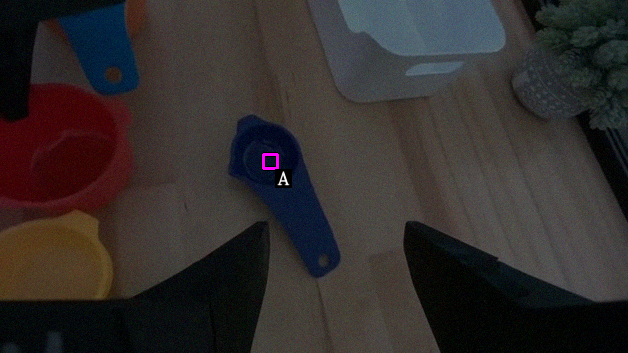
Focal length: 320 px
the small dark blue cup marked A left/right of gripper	Left.
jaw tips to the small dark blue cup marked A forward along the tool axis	0.15 m.
